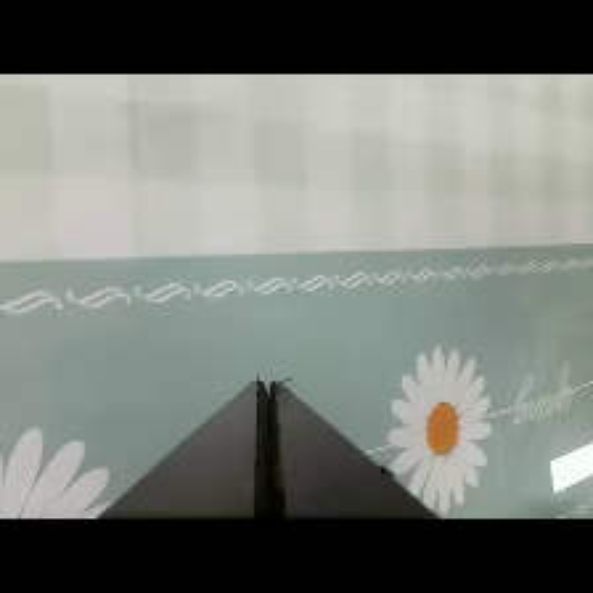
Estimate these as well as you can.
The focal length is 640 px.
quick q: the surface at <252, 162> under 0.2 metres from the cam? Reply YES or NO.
NO
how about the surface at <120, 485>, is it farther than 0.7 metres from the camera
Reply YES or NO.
NO
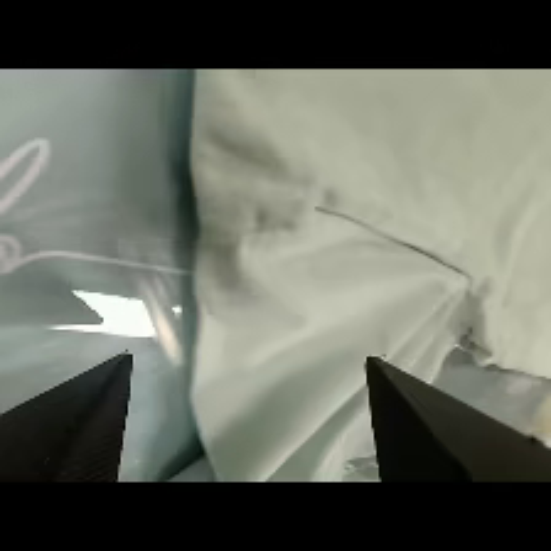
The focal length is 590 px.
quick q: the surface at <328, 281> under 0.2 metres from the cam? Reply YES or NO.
NO
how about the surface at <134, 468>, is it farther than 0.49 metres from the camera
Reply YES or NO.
NO
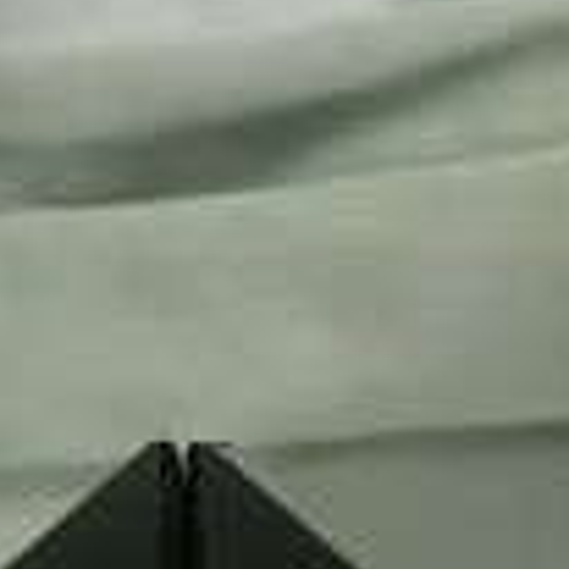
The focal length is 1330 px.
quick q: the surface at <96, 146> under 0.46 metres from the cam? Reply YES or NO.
YES
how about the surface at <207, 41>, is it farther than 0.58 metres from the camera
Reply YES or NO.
NO
